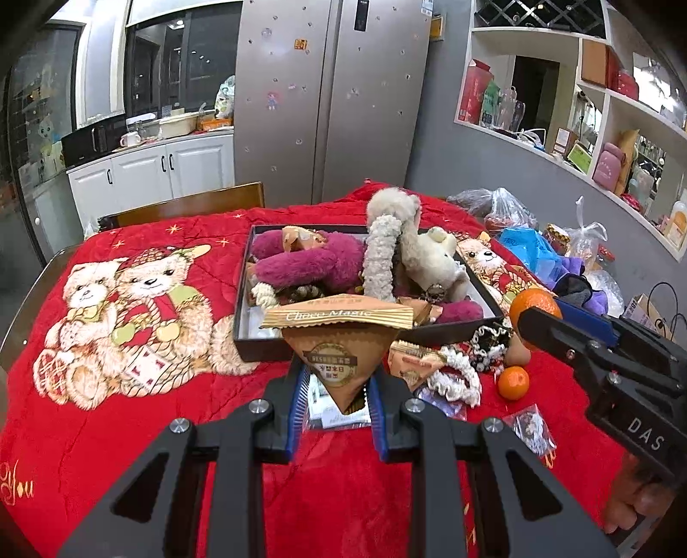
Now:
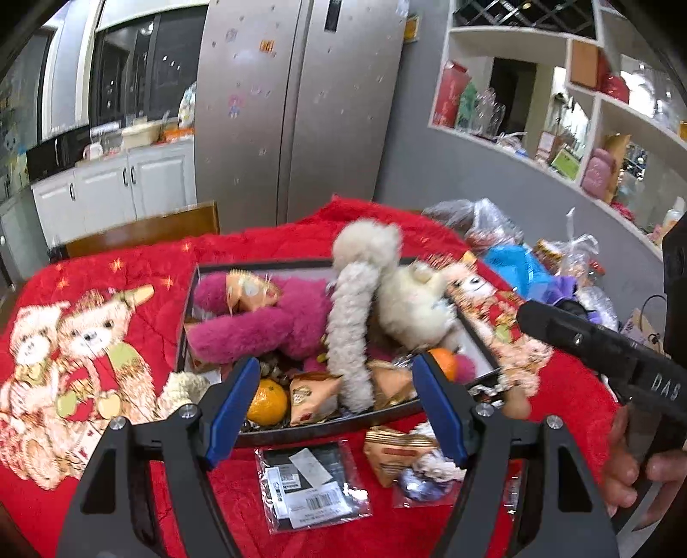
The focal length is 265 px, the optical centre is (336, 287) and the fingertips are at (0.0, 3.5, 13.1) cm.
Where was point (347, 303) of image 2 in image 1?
[378, 243]
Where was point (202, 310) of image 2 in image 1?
[258, 258]
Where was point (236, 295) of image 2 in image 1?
[293, 239]
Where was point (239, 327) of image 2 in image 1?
[296, 258]
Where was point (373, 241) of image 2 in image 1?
[396, 200]
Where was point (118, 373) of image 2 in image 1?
[178, 307]
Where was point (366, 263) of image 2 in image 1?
[391, 215]
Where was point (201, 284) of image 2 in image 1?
[258, 238]
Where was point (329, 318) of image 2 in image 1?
[364, 256]
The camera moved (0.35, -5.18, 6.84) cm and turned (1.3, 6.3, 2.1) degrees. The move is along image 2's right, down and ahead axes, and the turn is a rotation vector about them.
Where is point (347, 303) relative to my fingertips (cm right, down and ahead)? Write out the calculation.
Match in image 1: (378, 243)
Lens distortion: small
Corrected for the turn = (378, 243) rotated by (-1.3, -6.3, -2.1) degrees = (347, 249)
Parallax in y = 249 - 303 = -54 px
Pixels from centre = 249 - 287 = -38 px
Depth = (focal length * move down - pixels from centre * move ahead) / parallax = (265 * (-5.18) - (-38) * 6.84) / (-54) = (-1372.7 - (-259.92)) / (-54) = -1112.78 / (-54) = 20.6 cm
Right of the camera = (x - centre x) * depth / focal length = (347 - 336) * 20.6 / 265 = 0.9 cm
Down from the camera = (y - centre y) * depth / focal length = (303 - 287) * 20.6 / 265 = 1.2 cm
Offset = (right, down, depth) - fingertips = (0.9, 1.2, 20.6) - (0.0, 3.5, 13.1) = (0.9, -2.3, 7.5) cm
Would closing now pinch that exact spot? no
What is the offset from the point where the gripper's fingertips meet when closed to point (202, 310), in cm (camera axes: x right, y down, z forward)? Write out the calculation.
Match in image 1: (258, 258)
Lens distortion: too large to triangulate
Estimated depth: about 26.0 cm
Right of the camera: about -14.6 cm
Down from the camera: about 2.6 cm
Offset = (right, down, depth) - fingertips = (-14.6, 2.6, 26.0) - (0.0, 3.5, 13.1) = (-14.6, -0.9, 12.9) cm
Would closing now pinch that exact spot? no
